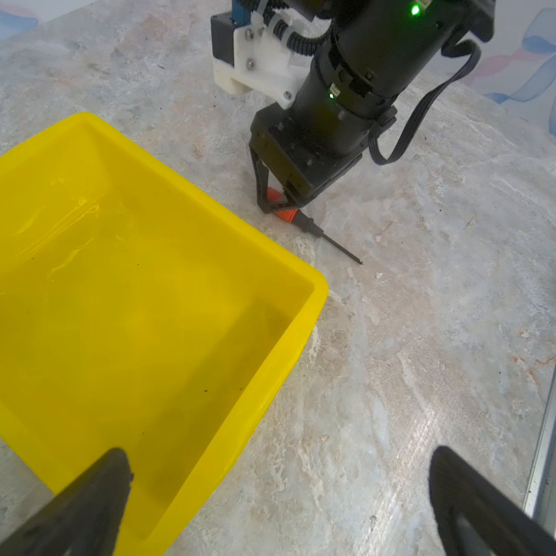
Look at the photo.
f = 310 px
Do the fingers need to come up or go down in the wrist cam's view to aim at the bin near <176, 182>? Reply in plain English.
That's a move up.
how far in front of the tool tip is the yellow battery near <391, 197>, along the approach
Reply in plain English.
I don't see a yellow battery.
